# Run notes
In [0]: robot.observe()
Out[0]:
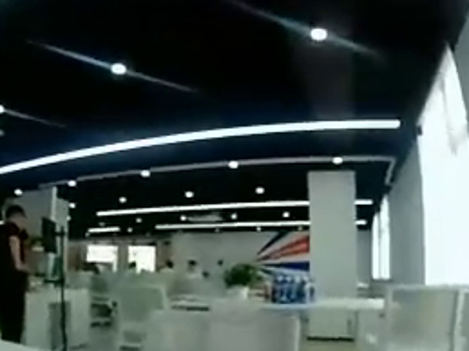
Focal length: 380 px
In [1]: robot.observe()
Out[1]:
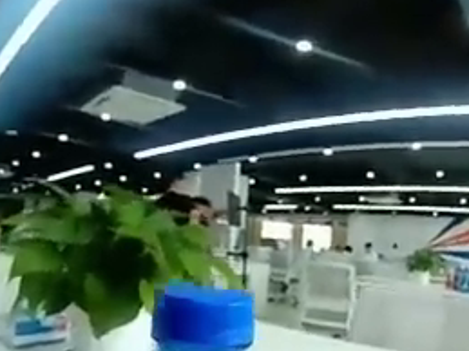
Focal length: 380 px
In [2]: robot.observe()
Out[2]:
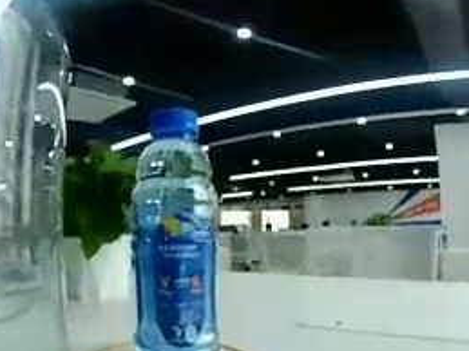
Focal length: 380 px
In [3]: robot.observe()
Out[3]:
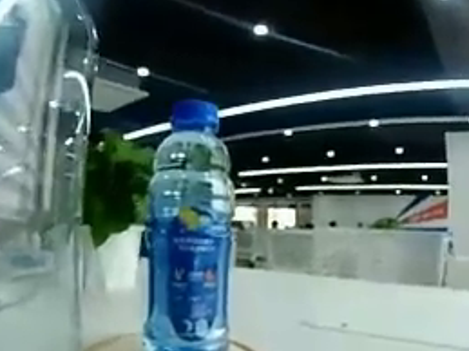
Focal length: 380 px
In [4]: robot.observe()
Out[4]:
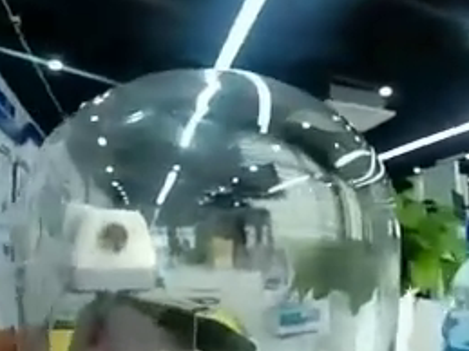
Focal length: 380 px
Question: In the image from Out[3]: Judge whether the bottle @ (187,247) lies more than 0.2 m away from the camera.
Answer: yes

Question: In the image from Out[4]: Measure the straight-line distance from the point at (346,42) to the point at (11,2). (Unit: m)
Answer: 2.8 m

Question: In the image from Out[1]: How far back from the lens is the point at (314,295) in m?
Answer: 2.8 m

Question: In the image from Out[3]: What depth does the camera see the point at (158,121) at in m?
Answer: 5.1 m

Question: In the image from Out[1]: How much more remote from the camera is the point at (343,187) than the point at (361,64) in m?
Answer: 1.7 m

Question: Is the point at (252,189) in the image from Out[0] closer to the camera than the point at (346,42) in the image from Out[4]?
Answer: no

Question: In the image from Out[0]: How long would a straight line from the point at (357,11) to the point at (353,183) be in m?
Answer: 2.6 m

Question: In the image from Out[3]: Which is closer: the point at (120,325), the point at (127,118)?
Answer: the point at (120,325)

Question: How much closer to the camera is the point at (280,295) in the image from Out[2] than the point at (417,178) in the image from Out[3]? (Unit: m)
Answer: 4.1 m

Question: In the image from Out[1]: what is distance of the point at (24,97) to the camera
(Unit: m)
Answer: 4.0 m

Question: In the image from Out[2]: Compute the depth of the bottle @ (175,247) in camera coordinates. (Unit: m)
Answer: 0.3 m

